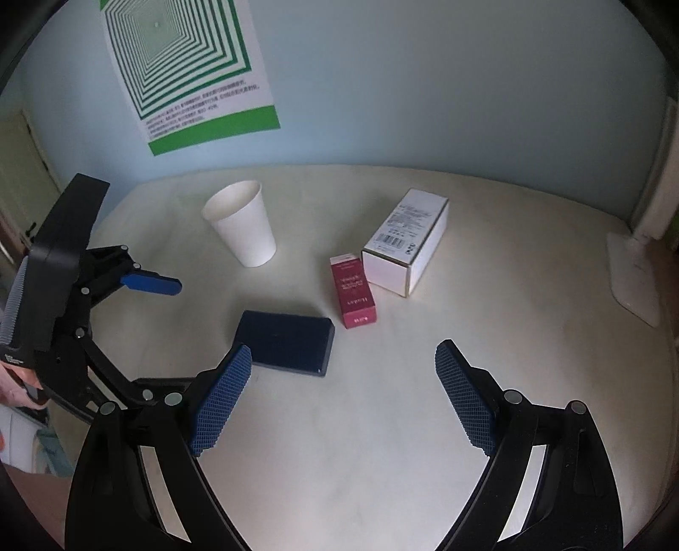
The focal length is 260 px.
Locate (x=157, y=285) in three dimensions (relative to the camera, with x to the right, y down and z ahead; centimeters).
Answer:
(-16.3, 0.9, 18.6)

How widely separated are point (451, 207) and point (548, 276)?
14.9cm

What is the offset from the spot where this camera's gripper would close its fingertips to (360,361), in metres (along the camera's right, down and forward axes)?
(0.014, 0.034, 0.075)

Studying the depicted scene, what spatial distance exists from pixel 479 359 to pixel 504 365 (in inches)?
0.97

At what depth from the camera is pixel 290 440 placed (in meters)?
0.17

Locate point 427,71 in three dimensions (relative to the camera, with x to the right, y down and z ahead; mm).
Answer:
(113, -272, 252)

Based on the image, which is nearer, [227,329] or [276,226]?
[227,329]

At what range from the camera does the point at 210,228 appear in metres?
0.36

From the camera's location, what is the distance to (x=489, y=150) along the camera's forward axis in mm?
306

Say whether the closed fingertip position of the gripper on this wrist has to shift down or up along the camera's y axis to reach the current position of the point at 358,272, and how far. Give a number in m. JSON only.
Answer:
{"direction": "up", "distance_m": 0.039}

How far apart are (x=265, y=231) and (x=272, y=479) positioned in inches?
9.37

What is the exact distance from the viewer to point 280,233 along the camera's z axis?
32.1 cm

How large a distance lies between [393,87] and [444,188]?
164mm

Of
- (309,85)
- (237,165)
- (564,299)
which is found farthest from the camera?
(237,165)

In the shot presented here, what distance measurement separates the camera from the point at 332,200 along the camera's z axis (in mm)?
347

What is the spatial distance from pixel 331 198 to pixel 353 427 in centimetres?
28.5

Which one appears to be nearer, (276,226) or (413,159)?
(276,226)

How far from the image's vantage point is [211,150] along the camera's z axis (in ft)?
1.57

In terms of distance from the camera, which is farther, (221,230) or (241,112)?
(241,112)

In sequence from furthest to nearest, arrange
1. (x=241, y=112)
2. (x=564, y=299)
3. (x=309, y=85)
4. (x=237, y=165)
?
(x=237, y=165)
(x=241, y=112)
(x=309, y=85)
(x=564, y=299)

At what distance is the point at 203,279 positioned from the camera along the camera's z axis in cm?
29.4

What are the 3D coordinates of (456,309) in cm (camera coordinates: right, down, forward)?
(10.3, 3.0, 21.8)

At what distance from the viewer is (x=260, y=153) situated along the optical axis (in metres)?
0.46

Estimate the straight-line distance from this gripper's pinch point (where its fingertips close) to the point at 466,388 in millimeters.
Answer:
66

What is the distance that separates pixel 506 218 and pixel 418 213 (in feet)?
0.46

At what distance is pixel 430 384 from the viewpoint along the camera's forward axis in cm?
18.2

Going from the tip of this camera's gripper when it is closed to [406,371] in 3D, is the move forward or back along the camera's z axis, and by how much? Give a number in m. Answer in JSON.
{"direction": "forward", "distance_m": 0.063}
